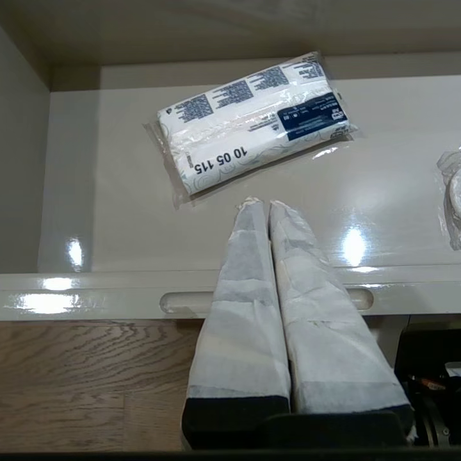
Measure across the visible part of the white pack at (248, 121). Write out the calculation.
Physical size ≈ 9.9 cm
Opposite edges: (232, 81), (265, 165)
Size in pixels = sqrt((265 - 232)^2 + (165 - 81)^2) = 90 px
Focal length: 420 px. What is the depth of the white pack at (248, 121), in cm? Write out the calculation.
Depth = focal length * physical size / size in pixels = 420 * 9.9 / 90 = 46.2 cm
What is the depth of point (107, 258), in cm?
45.4
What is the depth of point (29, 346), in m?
0.832
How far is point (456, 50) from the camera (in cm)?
48.5
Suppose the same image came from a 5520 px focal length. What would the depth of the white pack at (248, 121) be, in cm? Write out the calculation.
Depth = focal length * physical size / size in pixels = 5520 * 9.9 / 90 = 607.2 cm
